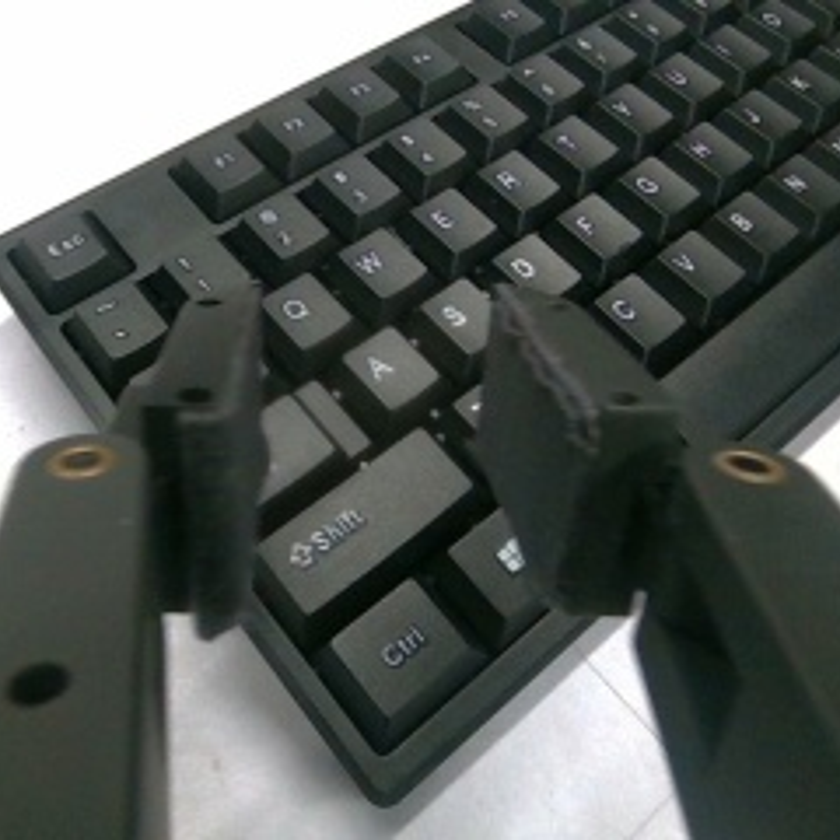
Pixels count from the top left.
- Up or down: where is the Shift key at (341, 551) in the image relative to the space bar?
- Down.
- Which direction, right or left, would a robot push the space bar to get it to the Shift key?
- Left.
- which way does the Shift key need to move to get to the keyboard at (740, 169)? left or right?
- Right.
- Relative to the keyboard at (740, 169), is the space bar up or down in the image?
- Down.
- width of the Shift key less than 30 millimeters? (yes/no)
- Yes.
